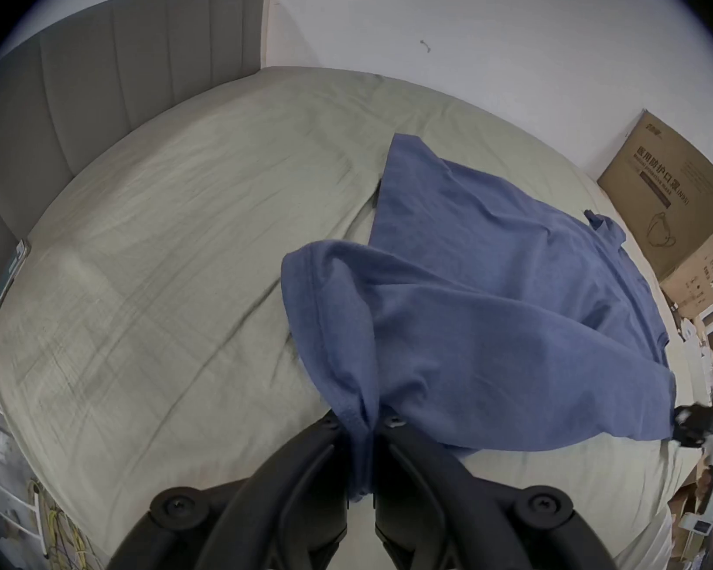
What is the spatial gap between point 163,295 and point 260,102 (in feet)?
1.406

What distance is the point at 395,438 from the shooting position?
2.90 inches

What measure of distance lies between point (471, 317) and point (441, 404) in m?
0.063

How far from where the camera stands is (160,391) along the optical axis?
0.347 feet

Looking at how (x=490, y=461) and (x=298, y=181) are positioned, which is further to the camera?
(x=298, y=181)

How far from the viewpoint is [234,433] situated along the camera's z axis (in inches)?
4.09

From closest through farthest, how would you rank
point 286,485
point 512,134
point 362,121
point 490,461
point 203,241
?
point 286,485 → point 490,461 → point 203,241 → point 362,121 → point 512,134

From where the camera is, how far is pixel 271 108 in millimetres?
348

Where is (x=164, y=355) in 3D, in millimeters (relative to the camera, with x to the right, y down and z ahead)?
(-117, 40, 118)

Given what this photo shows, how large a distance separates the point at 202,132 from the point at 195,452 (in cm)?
39.8

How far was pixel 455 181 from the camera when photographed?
10.24 inches

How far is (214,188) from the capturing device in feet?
0.678

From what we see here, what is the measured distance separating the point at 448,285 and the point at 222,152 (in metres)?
0.291

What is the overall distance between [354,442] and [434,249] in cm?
16.3

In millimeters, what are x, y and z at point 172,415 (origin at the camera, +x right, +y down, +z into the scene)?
(-104, 70, 100)

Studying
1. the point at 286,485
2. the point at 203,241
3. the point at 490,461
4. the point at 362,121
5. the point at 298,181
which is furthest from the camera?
the point at 362,121

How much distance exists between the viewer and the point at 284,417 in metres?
0.114

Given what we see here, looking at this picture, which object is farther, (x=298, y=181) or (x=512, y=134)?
(x=512, y=134)

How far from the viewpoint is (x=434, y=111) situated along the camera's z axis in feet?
1.538

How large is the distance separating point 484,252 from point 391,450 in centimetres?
20.1

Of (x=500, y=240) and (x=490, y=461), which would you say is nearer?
(x=490, y=461)

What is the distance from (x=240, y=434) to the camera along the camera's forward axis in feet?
0.342

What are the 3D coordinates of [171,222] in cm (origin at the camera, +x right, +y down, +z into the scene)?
(-16.2, -5.8, 17.6)
